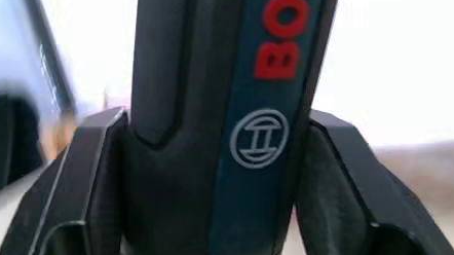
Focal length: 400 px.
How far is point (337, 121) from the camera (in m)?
0.078
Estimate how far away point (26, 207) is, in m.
0.063
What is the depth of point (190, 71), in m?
0.063
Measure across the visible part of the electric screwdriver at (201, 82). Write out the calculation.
True size ≈ 3.1 cm
Opposite edges: (134, 76), (312, 93)
Apparent size = sqrt((312 - 134)^2 + (93 - 76)^2) = 179 px
